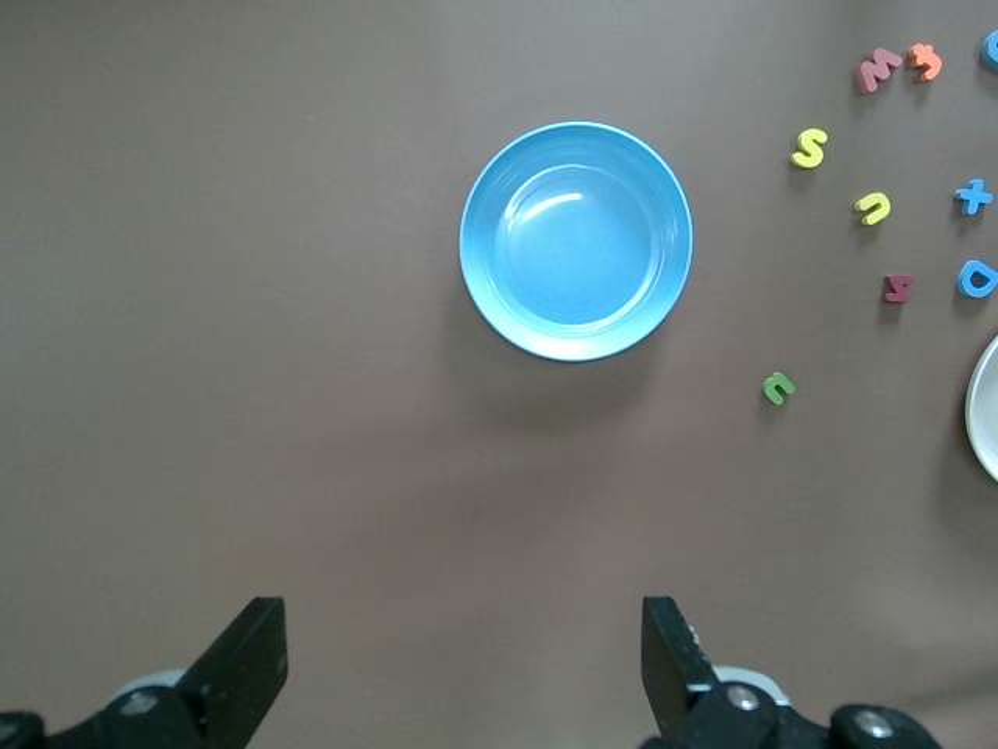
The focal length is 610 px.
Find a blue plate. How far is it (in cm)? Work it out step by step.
Pixel: (574, 241)
Endpoints: (576, 122), (576, 361)
Apparent size = 361 - 122 = 239 px
Real size: about 19.8 cm
Depth = focal length * real size / apparent size = 610 * 19.8 / 239 = 50.5 cm
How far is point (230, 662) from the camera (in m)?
0.120
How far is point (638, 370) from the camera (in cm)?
55.4
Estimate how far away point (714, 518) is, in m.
0.582
